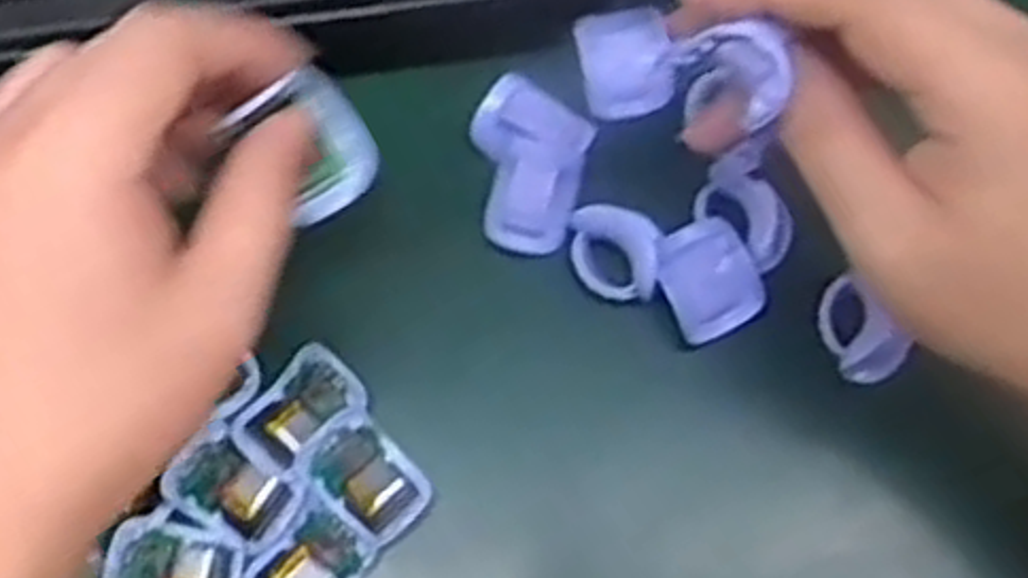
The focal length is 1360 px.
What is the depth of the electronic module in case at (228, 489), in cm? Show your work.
Endpoints: (180, 453), (278, 538)
True span ≈ 4.2 cm
Span in pixels = √((278 − 180)² + (538 − 453)²) = 130 px
Distance from the camera = focal length × true span ÷ span in pixels = 1360 × 4.2 ÷ 130 = 43.9 cm
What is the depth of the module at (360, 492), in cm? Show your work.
Endpoints: (324, 434), (414, 526)
True span ≈ 4.2 cm
Span in pixels = √((414 − 324)² + (526 − 434)²) = 129 px
Distance from the camera = focal length × true span ÷ span in pixels = 1360 × 4.2 ÷ 129 = 44.3 cm
